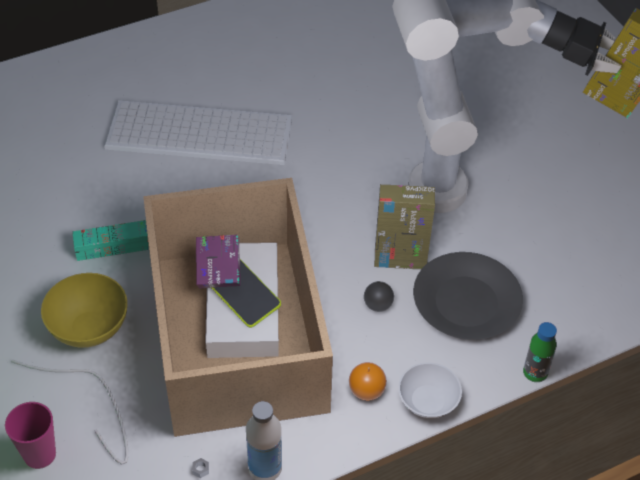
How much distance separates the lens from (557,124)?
2.383 meters

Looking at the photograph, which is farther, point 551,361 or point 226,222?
point 226,222

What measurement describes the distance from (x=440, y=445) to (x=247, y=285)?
35.27 inches

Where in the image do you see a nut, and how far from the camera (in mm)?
(200,463), 1872 mm

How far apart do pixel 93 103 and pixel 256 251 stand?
1.822 ft

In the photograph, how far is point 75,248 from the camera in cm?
211.0

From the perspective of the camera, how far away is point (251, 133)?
2.333 metres

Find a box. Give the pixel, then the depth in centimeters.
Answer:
(111, 240), 211.8 centimeters

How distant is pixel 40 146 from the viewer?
2.322 m

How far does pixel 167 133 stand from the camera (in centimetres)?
232.6

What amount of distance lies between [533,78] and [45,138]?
3.336ft

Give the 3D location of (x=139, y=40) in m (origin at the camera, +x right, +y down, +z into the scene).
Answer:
(-0.390, -0.431, 2.527)

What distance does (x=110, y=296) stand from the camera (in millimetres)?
2057

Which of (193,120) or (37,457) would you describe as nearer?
(37,457)

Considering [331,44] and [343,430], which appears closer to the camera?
[343,430]

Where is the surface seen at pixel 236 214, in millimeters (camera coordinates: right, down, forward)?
(-148, -45, 2079)

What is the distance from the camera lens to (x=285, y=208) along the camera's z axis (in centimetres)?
209.0

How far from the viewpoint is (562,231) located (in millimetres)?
2202

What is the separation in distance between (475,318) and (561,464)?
78.0cm
